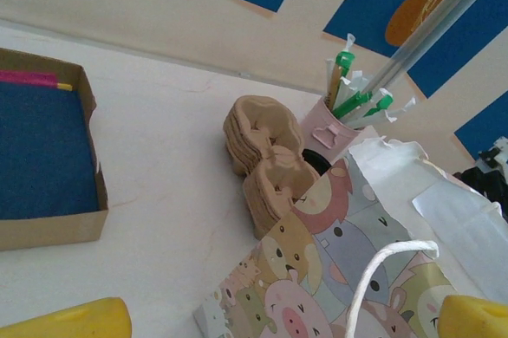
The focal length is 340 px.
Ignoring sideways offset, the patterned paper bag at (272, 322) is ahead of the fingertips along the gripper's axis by 115 mm.
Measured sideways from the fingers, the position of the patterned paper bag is 6 mm left.
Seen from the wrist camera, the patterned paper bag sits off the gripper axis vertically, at 129 mm down.
